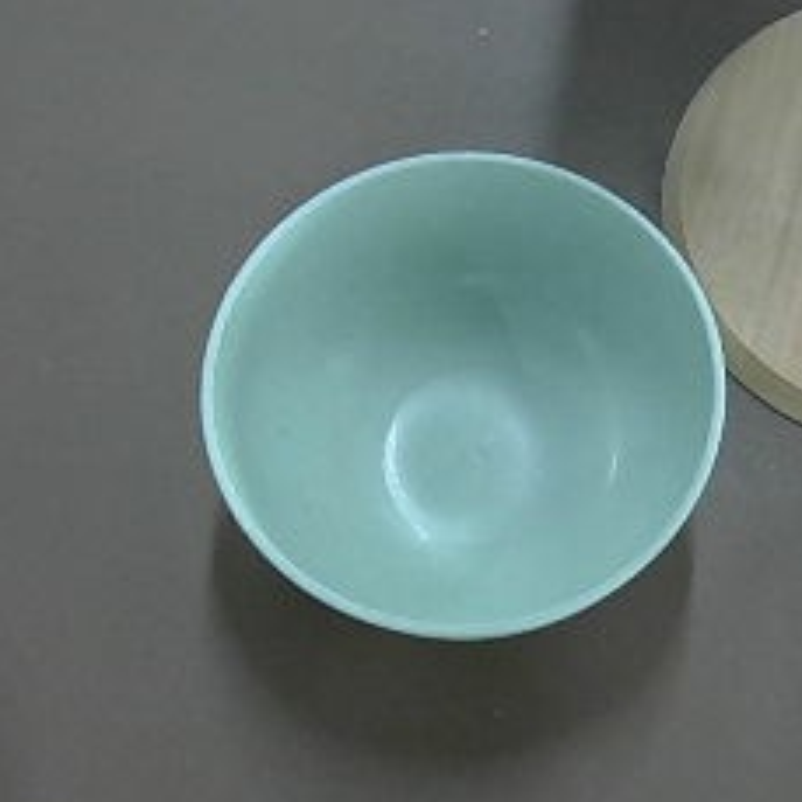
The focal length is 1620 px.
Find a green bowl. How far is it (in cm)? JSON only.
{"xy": [467, 376], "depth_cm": 46.7}
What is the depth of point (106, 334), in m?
0.48
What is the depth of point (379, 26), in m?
0.51
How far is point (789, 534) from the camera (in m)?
0.47
